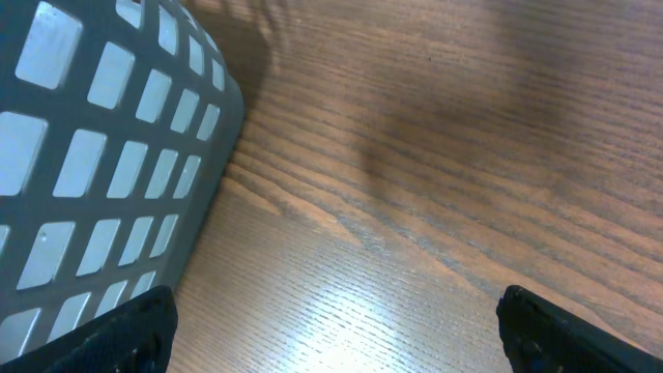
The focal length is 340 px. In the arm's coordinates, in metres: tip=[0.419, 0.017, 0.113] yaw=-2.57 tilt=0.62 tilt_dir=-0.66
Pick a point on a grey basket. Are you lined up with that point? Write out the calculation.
Grey basket: at (122, 107)
Going straight down, the gripper lands at: (374, 264)
Gap right in the picture ≈ -0.081 m
Gap up in the picture ≈ 0.065 m
Picture right, in the arm's axes = (cos(yaw), sin(yaw)) = (cos(-2.57), sin(-2.57)) = (-0.841, -0.541)
Picture up, in the arm's axes = (-sin(yaw), cos(yaw)) = (0.541, -0.841)
Move = gap right · picture right + gap up · picture up = -0.081 · (-0.841, -0.541) + 0.065 · (0.541, -0.841) = (0.103, -0.011) m
Goal = tip + move = (0.419, 0.017) + (0.103, -0.011) = (0.522, 0.006) m
Length of the move = √(0.103² + (-0.011)²) = 0.104 m
Lined up (within 0.02 m)? 0.104 ≥ 0.02, so no
